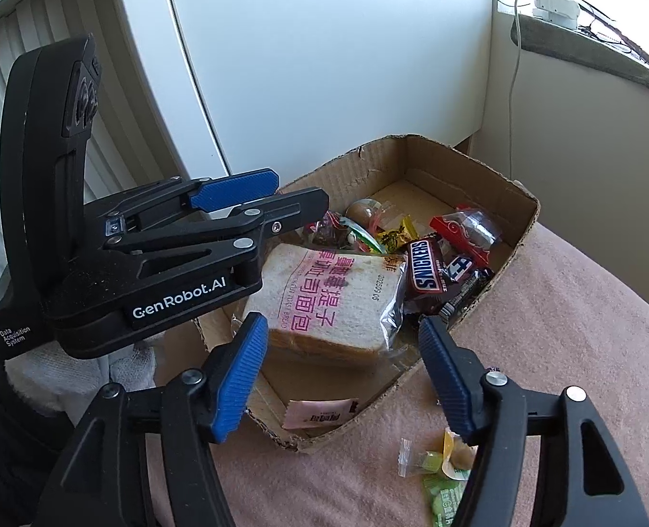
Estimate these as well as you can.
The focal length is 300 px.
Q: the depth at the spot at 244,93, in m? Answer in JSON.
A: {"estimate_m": 0.243}
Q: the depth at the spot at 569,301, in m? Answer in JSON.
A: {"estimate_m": 0.193}
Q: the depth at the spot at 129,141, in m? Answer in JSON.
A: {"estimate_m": 0.293}
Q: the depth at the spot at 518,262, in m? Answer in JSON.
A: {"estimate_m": 0.230}
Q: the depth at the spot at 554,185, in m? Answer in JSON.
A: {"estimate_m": 0.510}
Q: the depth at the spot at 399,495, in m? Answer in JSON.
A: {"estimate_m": 0.140}
